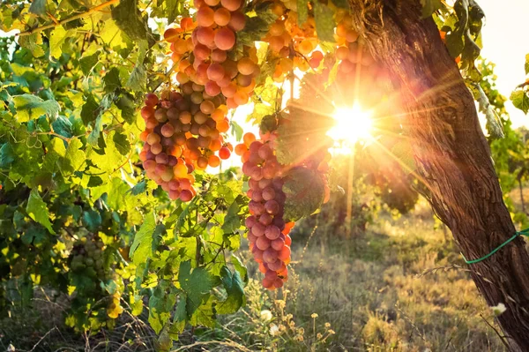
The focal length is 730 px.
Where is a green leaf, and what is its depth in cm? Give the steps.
Location: (195, 285)
Edges: (189, 261), (196, 310)
Size in pixels = √((196 - 189)² + (310 - 261)²) = 49 px
Physical size ≈ 7.0 cm
Distance = focal length × physical size / size in pixels = 730 × 7.0 / 49 = 104.3 cm
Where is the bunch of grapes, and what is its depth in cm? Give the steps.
Location: (265, 209)
Edges: (251, 133), (276, 287)
Size in pixels = √((276 - 251)² + (287 - 133)²) = 156 px
Physical size ≈ 21.4 cm
Distance = focal length × physical size / size in pixels = 730 × 21.4 / 156 = 100.1 cm
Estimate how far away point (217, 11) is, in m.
0.854
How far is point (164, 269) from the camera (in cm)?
116.4
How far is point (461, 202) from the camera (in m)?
0.947
